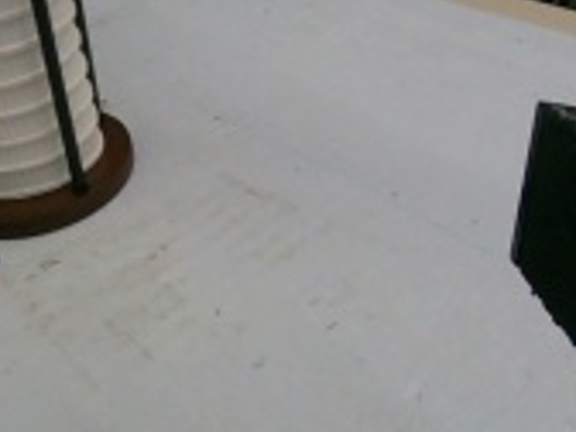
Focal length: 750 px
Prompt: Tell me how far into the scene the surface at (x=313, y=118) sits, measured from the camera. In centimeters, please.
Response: 41.0

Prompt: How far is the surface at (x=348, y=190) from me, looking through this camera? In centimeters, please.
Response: 35.6

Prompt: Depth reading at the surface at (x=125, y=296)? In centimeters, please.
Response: 30.2

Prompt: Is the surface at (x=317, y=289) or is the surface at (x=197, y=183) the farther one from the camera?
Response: surface at (x=197, y=183)

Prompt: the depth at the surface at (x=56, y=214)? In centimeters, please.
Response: 33.5

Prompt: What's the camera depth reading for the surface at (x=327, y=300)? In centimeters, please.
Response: 29.9

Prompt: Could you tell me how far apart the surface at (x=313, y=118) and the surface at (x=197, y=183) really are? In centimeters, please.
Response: 8.3

